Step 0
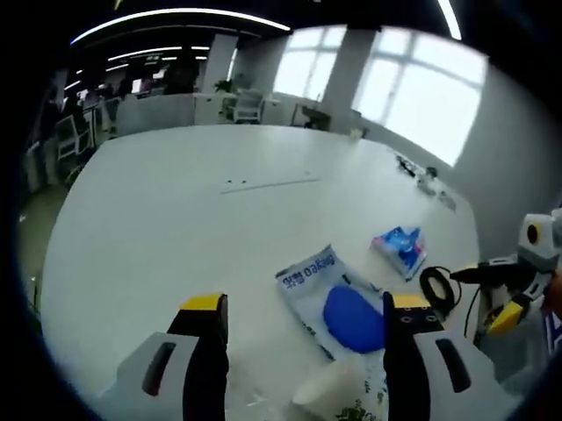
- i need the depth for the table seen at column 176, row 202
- approx. 288 millimetres
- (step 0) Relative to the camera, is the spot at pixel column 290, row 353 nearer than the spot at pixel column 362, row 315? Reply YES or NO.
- YES
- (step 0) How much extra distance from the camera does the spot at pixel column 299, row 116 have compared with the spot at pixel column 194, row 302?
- approx. 2807 millimetres
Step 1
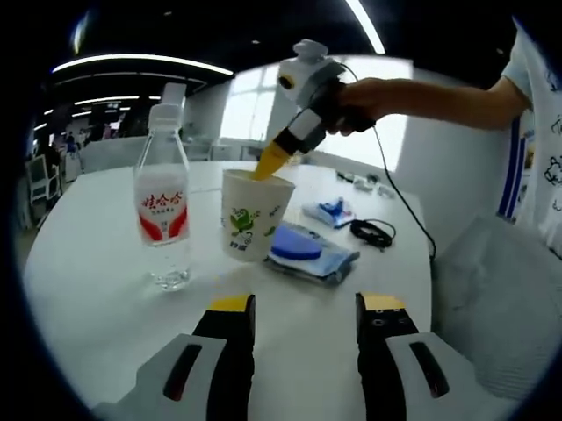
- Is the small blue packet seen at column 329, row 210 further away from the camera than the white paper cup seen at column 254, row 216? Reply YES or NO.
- YES
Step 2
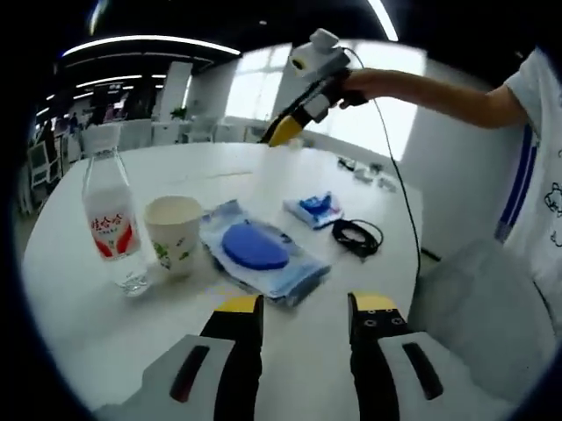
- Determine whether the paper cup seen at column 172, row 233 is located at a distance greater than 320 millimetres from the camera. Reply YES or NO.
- NO
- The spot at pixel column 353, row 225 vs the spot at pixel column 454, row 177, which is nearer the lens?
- the spot at pixel column 353, row 225
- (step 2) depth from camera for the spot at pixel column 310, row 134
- approx. 2672 millimetres
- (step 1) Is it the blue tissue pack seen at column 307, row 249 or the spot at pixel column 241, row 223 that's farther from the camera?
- the blue tissue pack seen at column 307, row 249
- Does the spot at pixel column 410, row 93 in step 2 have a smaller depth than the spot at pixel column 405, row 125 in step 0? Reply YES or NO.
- YES
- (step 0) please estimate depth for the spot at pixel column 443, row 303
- approx. 233 millimetres
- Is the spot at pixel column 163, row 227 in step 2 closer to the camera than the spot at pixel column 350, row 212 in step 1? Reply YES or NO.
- YES
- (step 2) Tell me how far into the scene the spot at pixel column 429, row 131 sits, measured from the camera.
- approx. 1701 millimetres
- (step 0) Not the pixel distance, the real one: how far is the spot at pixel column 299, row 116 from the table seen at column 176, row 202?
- approx. 3118 millimetres
